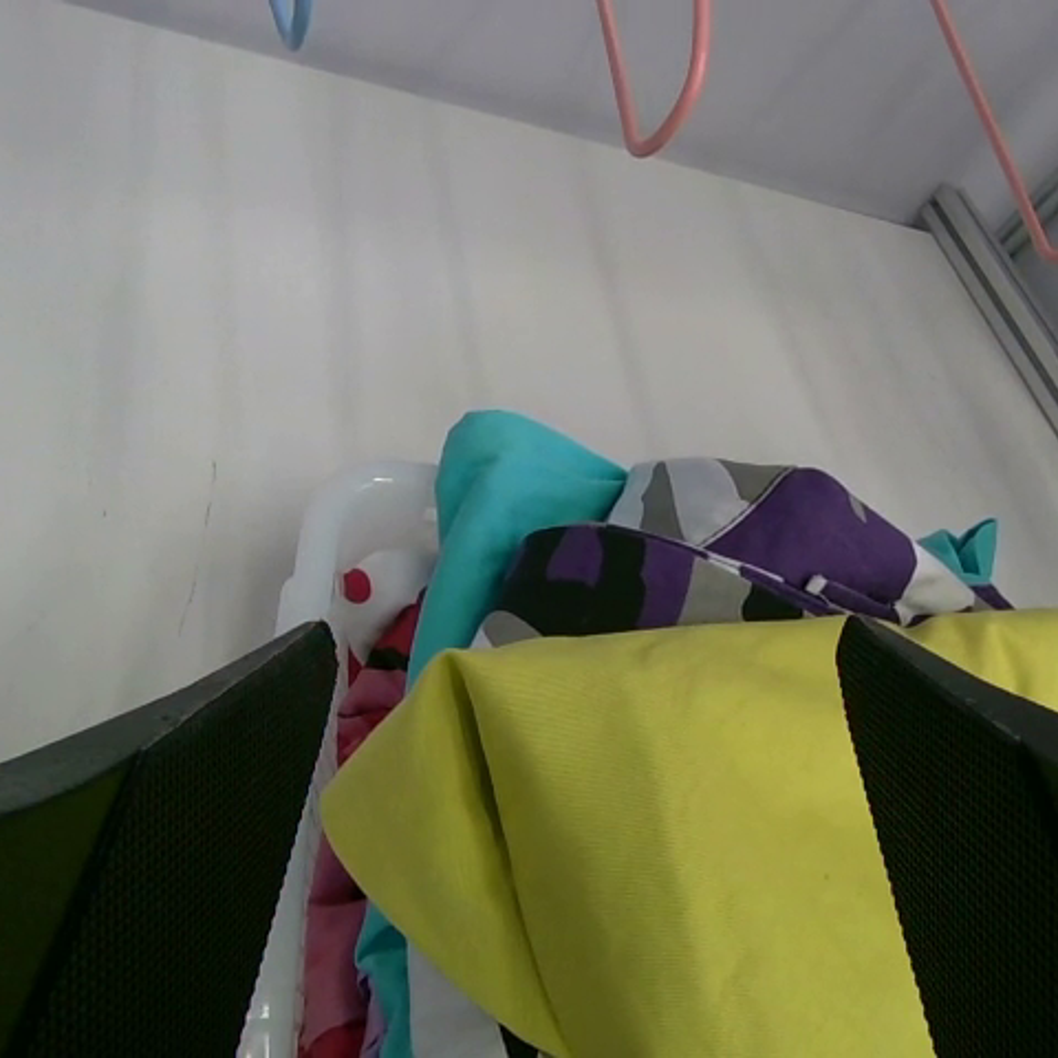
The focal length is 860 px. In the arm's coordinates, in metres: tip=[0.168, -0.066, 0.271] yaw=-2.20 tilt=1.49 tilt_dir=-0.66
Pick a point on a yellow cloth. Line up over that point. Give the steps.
Yellow cloth: at (613, 827)
Where the gripper would land: (458, 783)
Gap right in the picture ≈ 0.032 m
Gap up in the picture ≈ -0.012 m
Picture right, in the arm's axes = (cos(yaw), sin(yaw)) = (cos(-2.20), sin(-2.20)) = (-0.589, -0.808)
Picture up, in the arm's axes = (-sin(yaw), cos(yaw)) = (0.808, -0.589)
Move = gap right × picture right + gap up × picture up = 0.032 × (-0.589, -0.808) + (-0.012) × (0.808, -0.589) = (-0.029, -0.019) m
New position = tip + move = (0.168, -0.066) + (-0.029, -0.019) = (0.139, -0.085) m
Length of the move = √((-0.029)² + (-0.019)²) = 0.035 m
Lined up already (within 0.02 m)? 0.035 ≥ 0.02, so no
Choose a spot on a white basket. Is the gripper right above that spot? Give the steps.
White basket: at (369, 519)
Where the gripper would land: (458, 783)
Gap right in the picture ≈ -0.023 m
Gap up in the picture ≈ 0.143 m
Picture right, in the arm's axes = (cos(yaw), sin(yaw)) = (cos(-2.20), sin(-2.20)) = (-0.589, -0.808)
Picture up, in the arm's axes = (-sin(yaw), cos(yaw)) = (0.808, -0.589)
Move = gap right × picture right + gap up × picture up = -0.023 × (-0.589, -0.808) + 0.143 × (0.808, -0.589) = (0.129, -0.066) m
New position = tip + move = (0.168, -0.066) + (0.129, -0.066) = (0.297, -0.132) m
Length of the move = √(0.129² + (-0.066)²) = 0.145 m
Lined up (within 0.02 m)? 0.145 ≥ 0.02, so no
